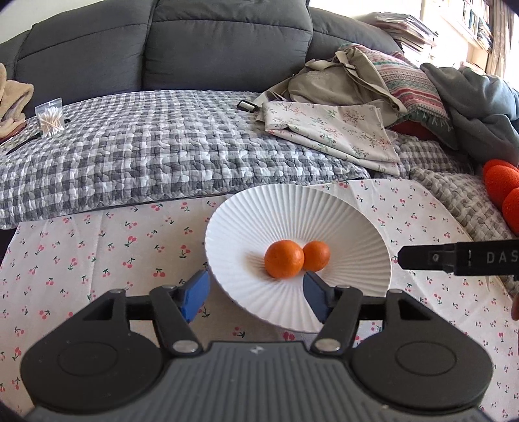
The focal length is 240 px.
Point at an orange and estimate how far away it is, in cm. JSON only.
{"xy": [283, 255], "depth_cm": 25.0}
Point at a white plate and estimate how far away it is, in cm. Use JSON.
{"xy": [260, 216], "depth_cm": 30.8}
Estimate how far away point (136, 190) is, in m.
0.32
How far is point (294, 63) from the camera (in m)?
0.71
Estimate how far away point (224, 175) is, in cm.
36.2
